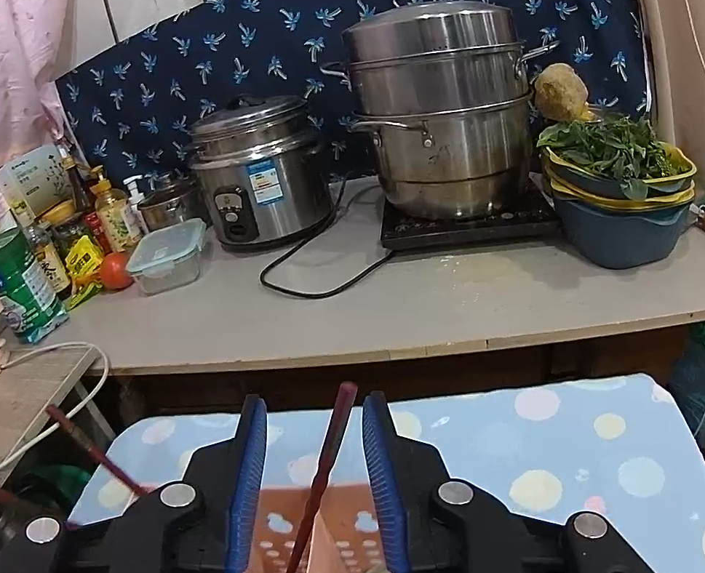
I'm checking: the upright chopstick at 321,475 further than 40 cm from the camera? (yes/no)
No.
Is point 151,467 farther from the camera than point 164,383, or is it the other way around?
point 164,383
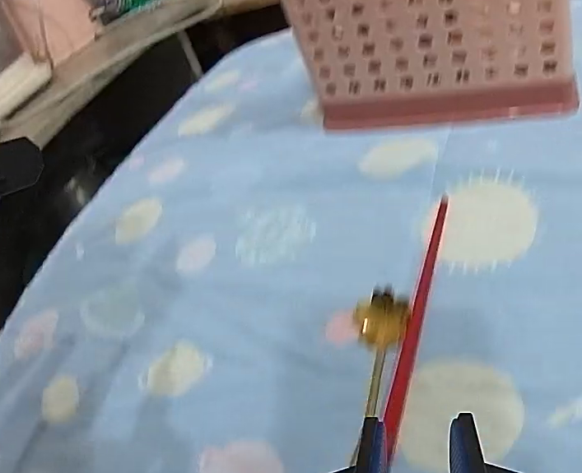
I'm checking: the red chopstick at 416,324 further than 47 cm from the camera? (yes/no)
No.
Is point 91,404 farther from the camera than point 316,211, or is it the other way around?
point 316,211
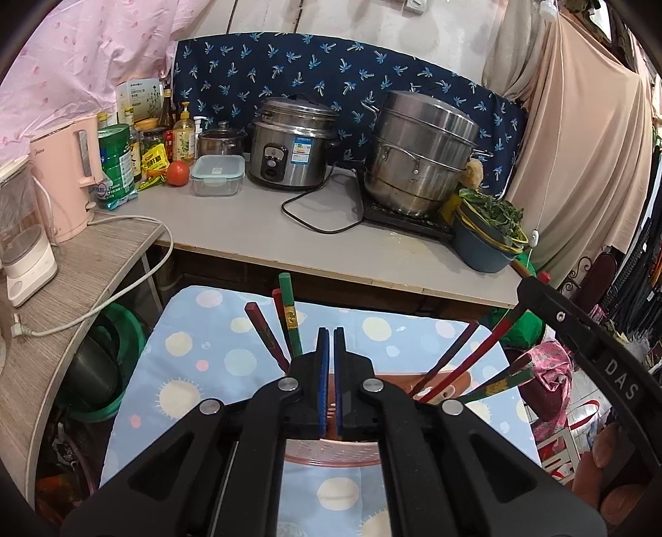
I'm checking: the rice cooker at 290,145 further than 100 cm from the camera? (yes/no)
No.
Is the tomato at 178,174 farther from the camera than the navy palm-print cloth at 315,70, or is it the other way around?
navy palm-print cloth
